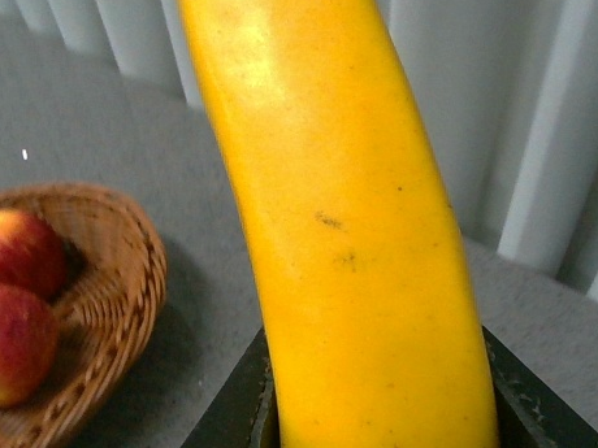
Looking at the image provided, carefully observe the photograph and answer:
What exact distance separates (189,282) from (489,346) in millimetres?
355

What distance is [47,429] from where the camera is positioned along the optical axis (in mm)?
271

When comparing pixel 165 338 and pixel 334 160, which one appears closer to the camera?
pixel 334 160

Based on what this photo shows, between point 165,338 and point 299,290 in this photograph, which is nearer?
point 299,290

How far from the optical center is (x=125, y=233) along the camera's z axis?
0.394 meters

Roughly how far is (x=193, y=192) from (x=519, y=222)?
0.296 metres

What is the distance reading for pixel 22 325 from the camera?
0.325 metres

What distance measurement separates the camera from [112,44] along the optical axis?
68.3 cm

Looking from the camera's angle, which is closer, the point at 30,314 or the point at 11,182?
the point at 30,314

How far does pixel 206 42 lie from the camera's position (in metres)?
0.081

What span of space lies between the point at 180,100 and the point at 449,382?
24.89 inches

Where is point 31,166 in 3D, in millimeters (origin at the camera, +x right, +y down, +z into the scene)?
(-295, -63, 575)

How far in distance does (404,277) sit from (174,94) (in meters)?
0.649

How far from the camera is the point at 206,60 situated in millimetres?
82

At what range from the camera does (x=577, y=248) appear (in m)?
0.397

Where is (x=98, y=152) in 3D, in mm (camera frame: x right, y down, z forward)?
(-224, -80, 581)

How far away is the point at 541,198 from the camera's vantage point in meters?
0.361

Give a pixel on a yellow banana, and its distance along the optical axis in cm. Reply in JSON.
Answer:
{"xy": [338, 225], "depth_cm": 7.1}
